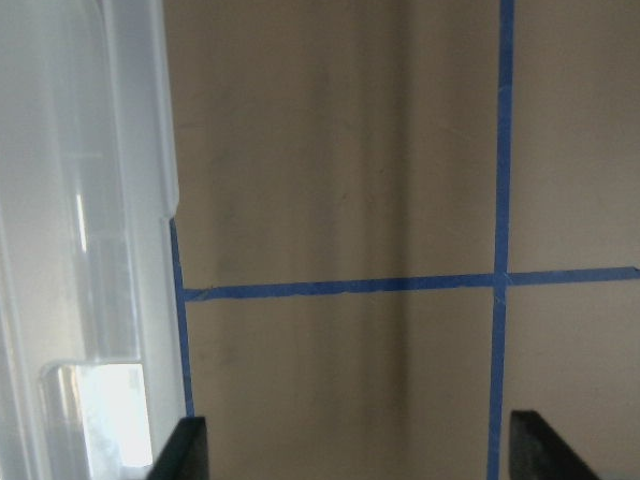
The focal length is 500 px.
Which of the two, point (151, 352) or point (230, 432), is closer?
point (151, 352)

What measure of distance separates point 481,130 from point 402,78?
2.62 inches

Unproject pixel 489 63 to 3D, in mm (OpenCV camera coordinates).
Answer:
(116, -120, 343)

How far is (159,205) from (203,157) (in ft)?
0.538

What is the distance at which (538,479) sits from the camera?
0.125m

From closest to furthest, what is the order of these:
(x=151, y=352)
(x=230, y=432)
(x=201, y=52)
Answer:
(x=151, y=352)
(x=201, y=52)
(x=230, y=432)

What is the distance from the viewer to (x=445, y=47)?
34.0cm

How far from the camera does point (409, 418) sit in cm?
38.9

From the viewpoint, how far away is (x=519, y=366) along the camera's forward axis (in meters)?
0.385

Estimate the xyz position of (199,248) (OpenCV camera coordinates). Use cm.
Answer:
(-8.7, 0.6, 35.7)

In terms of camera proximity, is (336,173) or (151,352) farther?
(336,173)

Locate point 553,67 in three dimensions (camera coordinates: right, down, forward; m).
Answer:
(0.161, -0.119, 0.345)

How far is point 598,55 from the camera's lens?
1.132 ft

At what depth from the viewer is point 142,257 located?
0.615 ft

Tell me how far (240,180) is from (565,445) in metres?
0.272

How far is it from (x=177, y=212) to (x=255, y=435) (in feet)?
0.596

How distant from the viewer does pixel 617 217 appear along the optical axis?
14.43 inches

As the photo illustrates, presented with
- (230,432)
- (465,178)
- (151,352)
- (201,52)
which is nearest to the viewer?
(151,352)

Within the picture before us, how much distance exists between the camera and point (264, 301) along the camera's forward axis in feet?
1.203

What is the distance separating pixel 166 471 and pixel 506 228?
30.9 cm

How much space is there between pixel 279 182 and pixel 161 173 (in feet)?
0.559

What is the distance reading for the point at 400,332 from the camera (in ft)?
1.232

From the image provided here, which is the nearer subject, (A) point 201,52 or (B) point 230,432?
(A) point 201,52
